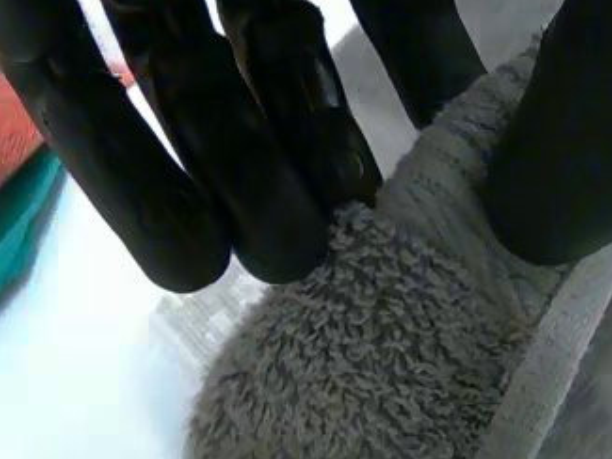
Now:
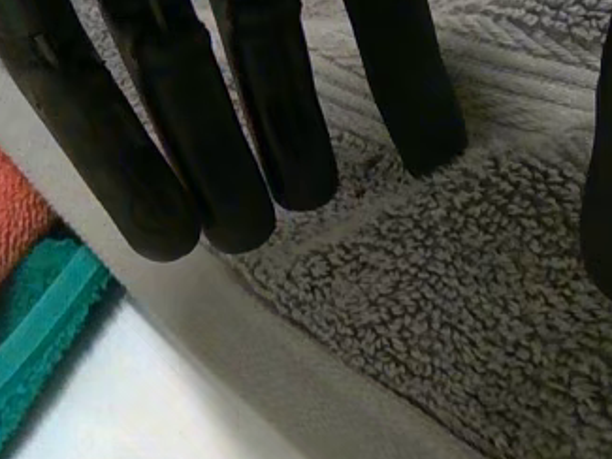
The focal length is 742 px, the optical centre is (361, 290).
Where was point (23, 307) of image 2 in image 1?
out of view
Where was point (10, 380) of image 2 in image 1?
out of view
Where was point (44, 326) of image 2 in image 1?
out of view
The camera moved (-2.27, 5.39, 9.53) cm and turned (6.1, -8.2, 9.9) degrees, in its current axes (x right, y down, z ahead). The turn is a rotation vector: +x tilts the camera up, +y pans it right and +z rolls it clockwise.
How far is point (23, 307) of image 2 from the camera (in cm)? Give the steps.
In image 1: out of view, so can't triangulate
Depth by eye ≈ 22.5 cm
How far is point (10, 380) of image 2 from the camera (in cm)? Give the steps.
In image 1: out of view, so can't triangulate
Depth by eye ≈ 19.6 cm
